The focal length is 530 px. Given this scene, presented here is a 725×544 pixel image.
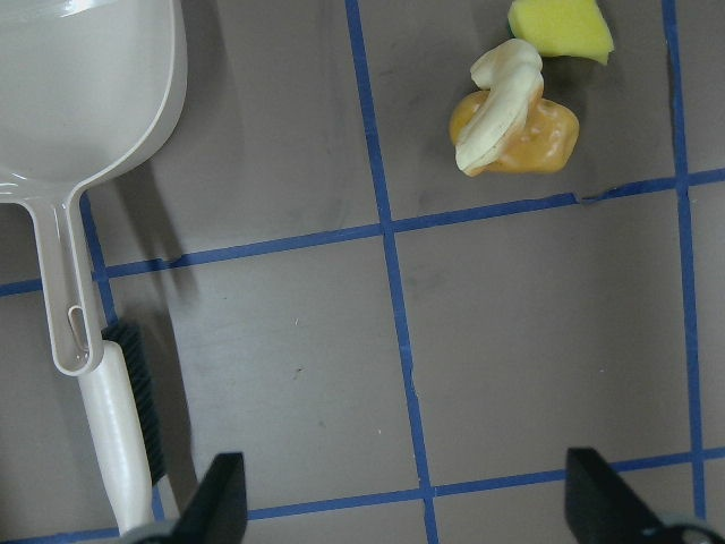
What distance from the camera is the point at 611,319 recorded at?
0.436 m

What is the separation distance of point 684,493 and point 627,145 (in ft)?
1.007

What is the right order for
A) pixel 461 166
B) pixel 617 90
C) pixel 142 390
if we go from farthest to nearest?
pixel 142 390
pixel 617 90
pixel 461 166

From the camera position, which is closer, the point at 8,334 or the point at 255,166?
the point at 255,166

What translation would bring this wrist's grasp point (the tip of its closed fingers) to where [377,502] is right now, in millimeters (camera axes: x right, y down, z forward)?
(0, 147, 309)

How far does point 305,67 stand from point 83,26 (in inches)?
6.94

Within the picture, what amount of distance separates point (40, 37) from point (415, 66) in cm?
29.5

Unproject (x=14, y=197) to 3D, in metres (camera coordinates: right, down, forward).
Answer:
(-0.247, -0.054, 0.371)

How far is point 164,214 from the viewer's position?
43.3 cm

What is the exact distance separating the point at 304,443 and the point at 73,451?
0.209 m

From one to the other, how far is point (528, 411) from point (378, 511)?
160 mm

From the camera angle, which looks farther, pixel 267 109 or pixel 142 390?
pixel 142 390

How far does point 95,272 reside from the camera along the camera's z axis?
17.41 inches

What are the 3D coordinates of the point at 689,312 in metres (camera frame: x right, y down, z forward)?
(0.269, 0.032, 0.433)

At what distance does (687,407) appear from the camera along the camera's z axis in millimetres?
447

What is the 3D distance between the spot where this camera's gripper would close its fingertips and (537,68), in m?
0.277

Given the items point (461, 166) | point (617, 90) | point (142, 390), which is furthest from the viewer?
point (142, 390)

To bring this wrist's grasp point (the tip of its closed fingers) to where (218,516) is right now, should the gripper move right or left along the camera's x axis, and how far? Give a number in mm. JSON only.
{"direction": "left", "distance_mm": 45}

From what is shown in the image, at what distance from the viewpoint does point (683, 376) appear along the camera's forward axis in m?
0.442

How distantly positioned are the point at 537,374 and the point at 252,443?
255 mm

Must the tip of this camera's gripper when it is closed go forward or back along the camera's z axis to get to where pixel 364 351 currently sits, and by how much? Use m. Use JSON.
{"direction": "forward", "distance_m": 0.286}

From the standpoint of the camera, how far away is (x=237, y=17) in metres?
0.406

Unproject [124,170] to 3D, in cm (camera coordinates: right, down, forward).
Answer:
(-17.6, -7.6, 38.5)

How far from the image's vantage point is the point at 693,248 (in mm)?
424

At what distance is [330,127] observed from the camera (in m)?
0.417

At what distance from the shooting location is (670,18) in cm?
39.7
